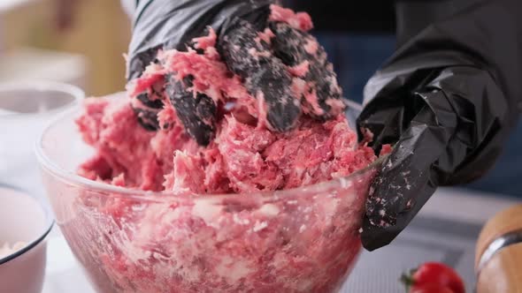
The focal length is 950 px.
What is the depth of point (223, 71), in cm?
67.7
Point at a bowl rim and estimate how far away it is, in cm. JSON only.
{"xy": [186, 196], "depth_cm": 59.8}
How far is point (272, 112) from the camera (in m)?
0.64
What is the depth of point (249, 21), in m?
0.69
